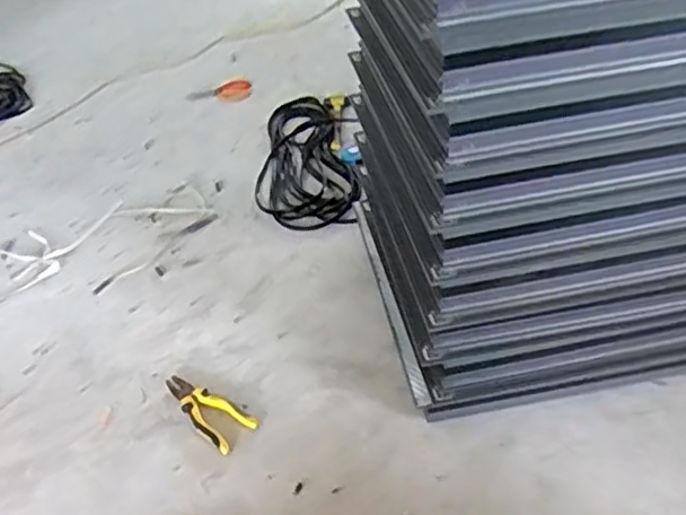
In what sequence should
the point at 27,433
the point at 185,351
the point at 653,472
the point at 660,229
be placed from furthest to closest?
the point at 185,351 > the point at 27,433 > the point at 653,472 > the point at 660,229

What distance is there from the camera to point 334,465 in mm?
1054

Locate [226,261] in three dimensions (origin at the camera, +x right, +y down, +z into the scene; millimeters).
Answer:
(-240, 8, 1447)

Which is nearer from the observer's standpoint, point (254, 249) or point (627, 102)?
point (627, 102)

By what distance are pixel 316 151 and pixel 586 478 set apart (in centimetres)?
99.7

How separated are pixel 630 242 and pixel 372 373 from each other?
0.47m

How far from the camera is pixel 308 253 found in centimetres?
144.1

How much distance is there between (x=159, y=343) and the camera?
4.175 ft

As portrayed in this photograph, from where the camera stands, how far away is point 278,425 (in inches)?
43.85

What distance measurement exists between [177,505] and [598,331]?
657 millimetres

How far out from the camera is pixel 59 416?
115.1 cm

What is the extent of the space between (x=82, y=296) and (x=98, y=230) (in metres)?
0.19

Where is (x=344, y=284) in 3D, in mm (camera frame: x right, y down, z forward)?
(3, 50, 1336)

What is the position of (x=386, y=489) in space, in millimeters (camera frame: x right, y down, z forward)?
(62, 333, 1012)

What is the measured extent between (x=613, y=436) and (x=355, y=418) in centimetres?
39.4

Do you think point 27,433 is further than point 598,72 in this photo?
Yes

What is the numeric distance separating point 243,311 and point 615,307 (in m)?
0.67

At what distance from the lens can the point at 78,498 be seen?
3.378ft

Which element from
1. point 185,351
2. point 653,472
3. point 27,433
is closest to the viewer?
point 653,472

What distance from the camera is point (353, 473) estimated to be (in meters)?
1.04

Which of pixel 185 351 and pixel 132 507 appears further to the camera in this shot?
pixel 185 351

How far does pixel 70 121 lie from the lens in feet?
6.12

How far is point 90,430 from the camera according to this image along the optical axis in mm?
1138
